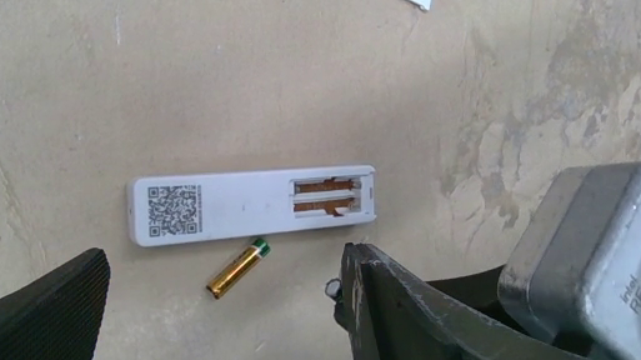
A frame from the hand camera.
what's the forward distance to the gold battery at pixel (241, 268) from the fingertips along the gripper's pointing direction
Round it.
For the fingertips to be even with the gold battery at pixel (241, 268), the arm must advance 0.08 m.
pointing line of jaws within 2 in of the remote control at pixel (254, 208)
No.
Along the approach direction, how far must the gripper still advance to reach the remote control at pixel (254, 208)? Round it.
To be level with the remote control at pixel (254, 208), the gripper must still advance 0.10 m.
